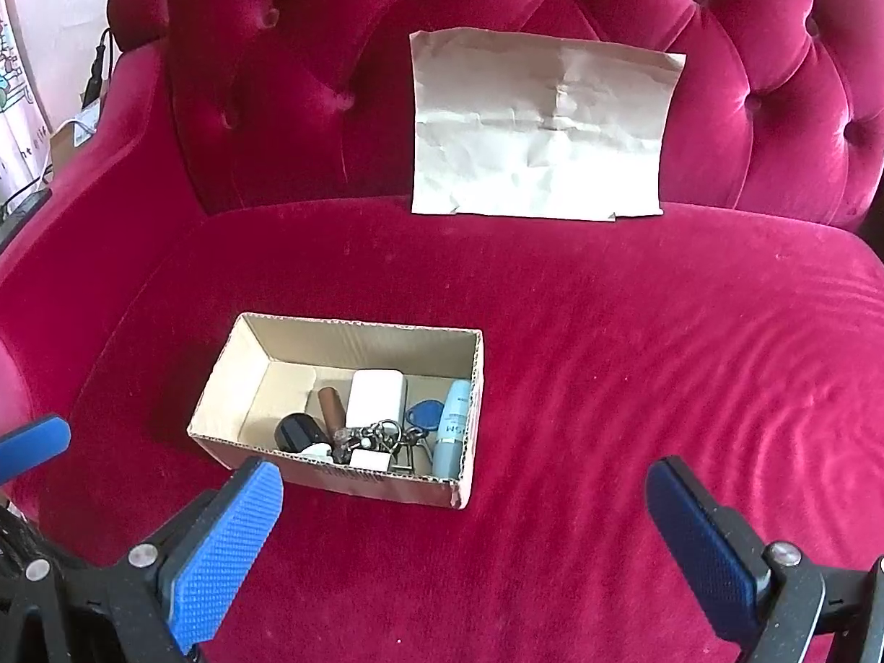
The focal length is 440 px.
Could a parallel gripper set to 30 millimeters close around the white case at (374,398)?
No.

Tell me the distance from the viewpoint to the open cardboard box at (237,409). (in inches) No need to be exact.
~13 inches.

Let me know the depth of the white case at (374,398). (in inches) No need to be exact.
~13 inches.

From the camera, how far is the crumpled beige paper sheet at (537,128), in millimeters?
~483 millimeters.

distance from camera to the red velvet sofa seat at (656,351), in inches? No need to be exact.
~15 inches.

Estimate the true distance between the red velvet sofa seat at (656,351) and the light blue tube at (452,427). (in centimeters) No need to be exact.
~20 centimeters.

